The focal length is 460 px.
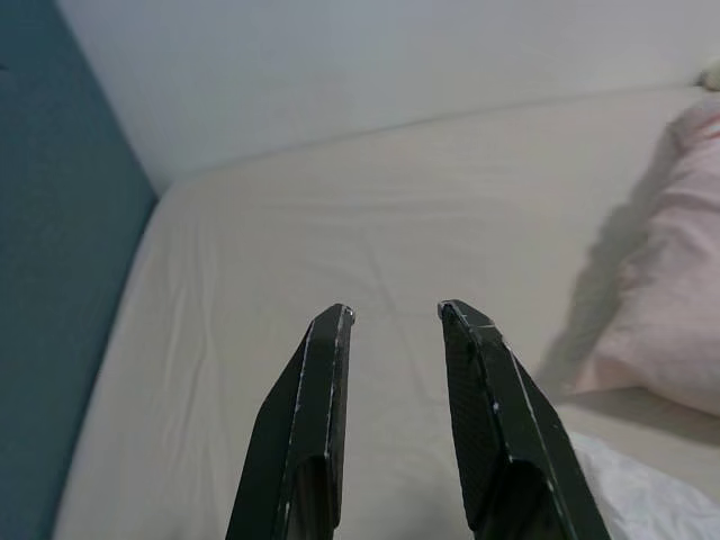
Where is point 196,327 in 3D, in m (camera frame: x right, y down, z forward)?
(-0.227, 0.080, 0.623)

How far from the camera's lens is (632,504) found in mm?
371

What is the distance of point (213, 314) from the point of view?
0.64 meters

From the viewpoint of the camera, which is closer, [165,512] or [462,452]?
[462,452]

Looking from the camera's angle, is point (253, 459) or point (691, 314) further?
point (691, 314)

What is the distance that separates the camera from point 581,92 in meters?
0.90

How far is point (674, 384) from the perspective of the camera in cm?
36.8

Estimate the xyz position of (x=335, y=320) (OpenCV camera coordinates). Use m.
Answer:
(-0.006, 0.011, 0.096)

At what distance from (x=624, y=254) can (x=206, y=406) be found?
0.54 metres

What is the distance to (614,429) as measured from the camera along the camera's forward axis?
420 millimetres

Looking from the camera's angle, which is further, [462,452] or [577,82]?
[577,82]

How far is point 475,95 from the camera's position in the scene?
0.88 meters

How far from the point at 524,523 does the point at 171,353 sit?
59.9 cm

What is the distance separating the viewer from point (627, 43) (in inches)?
33.36

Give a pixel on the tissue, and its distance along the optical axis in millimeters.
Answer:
(629,495), 376 millimeters

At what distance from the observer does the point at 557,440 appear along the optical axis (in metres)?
0.07

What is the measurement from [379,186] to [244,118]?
0.954 feet

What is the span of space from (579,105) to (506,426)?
96.5 centimetres
